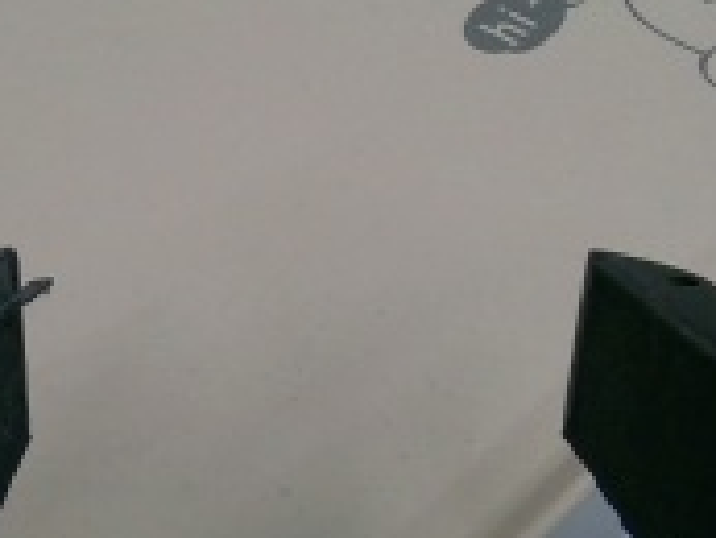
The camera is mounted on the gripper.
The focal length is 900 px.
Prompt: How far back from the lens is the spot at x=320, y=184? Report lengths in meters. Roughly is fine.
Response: 0.19

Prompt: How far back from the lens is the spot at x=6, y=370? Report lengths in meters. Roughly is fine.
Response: 0.09

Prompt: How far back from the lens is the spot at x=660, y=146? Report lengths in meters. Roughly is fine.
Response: 0.20

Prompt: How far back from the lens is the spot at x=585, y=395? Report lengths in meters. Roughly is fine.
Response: 0.11

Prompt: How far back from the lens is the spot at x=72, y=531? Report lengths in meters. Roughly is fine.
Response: 0.14

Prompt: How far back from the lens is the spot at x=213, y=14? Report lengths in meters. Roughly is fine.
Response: 0.21

